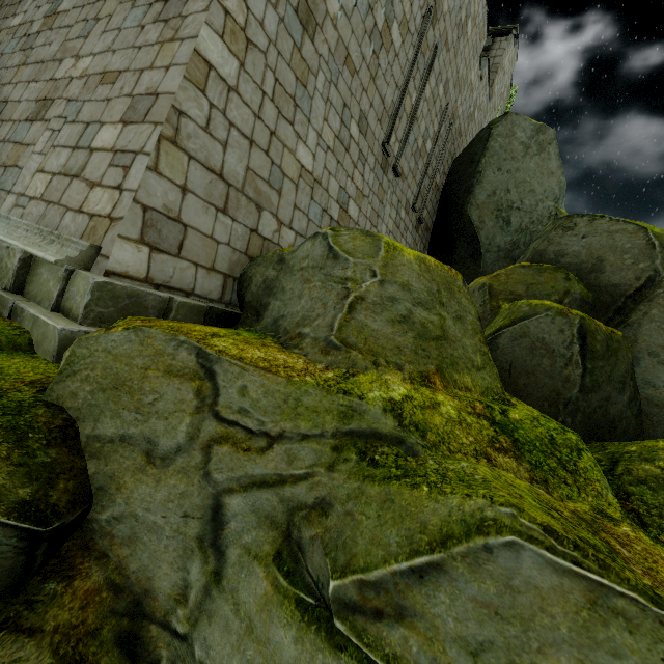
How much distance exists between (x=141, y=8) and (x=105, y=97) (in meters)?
1.41

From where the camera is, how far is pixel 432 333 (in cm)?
238

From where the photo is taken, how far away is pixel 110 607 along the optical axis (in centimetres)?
143

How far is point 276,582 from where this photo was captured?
4.26 feet

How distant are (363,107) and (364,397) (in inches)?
287

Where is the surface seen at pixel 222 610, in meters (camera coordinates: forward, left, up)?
(1.33, 0.44, -1.12)

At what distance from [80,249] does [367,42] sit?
21.9 ft

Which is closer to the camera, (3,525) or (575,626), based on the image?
(575,626)

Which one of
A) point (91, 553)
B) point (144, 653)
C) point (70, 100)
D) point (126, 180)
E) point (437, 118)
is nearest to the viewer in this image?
point (144, 653)

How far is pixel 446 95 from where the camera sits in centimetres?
1065

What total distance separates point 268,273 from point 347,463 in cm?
277

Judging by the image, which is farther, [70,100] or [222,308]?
[70,100]

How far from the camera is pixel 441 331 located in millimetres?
2434

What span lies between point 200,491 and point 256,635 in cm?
60

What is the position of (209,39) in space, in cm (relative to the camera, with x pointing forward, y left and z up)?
(357, 132, 314)

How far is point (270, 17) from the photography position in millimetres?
4293

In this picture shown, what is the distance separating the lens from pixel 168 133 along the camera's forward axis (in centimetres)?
331

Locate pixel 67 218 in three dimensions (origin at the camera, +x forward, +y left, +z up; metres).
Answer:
(3.46, 2.75, 1.18)

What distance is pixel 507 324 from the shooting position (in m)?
3.41

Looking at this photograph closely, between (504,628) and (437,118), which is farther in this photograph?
(437,118)

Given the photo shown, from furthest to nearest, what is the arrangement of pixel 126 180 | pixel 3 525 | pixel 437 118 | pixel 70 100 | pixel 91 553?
pixel 437 118
pixel 70 100
pixel 126 180
pixel 91 553
pixel 3 525

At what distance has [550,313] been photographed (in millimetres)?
3248

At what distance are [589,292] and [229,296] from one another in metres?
4.80
